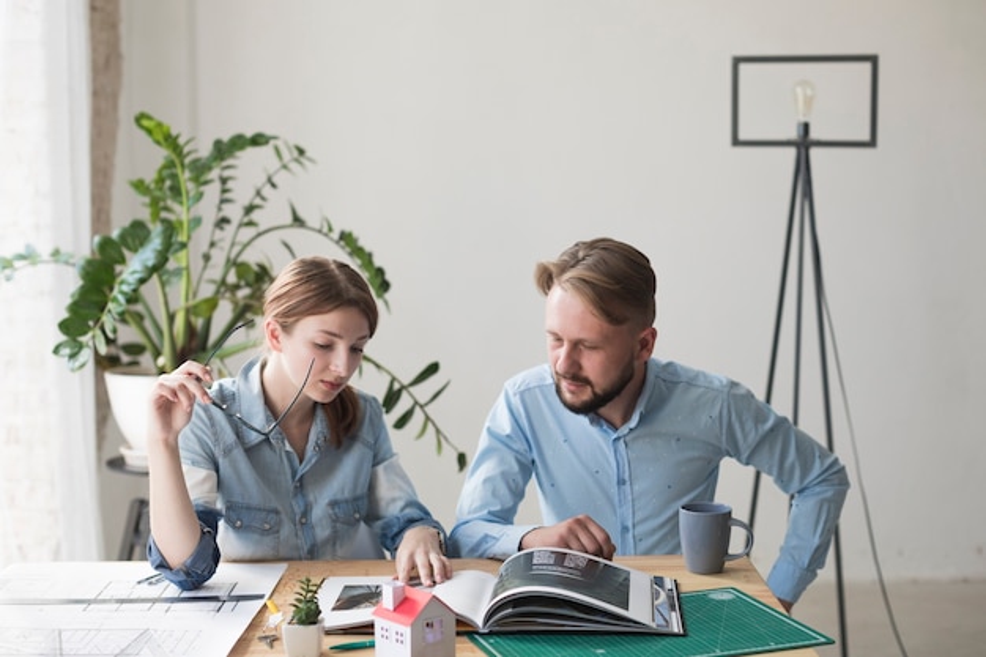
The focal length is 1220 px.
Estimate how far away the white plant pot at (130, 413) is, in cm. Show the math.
Opposite edges: (140, 368), (129, 466)
True size ≈ 23.1 cm
Apparent size = √((140 - 129)² + (466 - 368)²) = 99 px
Distance from the camera = focal length · true size / apparent size = 1220 · 23.1 / 99 = 284.7 cm
